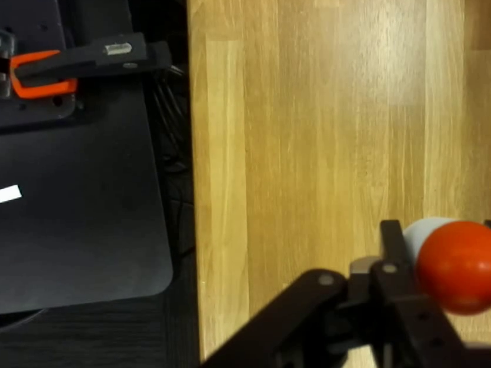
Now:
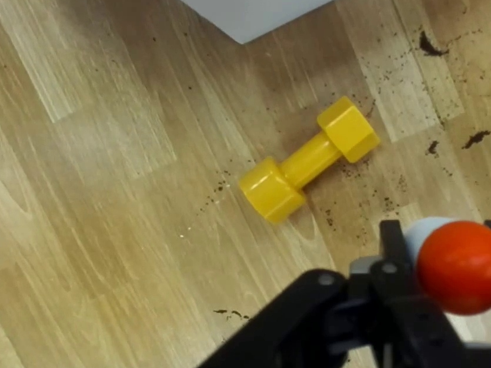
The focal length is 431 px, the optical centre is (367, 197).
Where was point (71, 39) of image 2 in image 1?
hidden
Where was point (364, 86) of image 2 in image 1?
out of view
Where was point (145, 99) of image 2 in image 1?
hidden
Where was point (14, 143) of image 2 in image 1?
hidden
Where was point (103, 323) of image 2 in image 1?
out of view
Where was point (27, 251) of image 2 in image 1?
hidden
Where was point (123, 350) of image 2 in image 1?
out of view
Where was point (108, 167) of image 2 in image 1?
hidden
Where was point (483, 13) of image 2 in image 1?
out of view
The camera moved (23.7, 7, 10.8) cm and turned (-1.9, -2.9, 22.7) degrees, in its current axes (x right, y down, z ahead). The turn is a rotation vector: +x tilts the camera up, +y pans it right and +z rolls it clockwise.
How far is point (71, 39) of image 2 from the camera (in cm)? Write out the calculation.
In image 1: hidden, so can't triangulate
Depth ≈ 22.3 cm
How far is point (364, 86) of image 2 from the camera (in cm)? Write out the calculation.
In image 1: out of view, so can't triangulate
Depth ≈ 22.4 cm
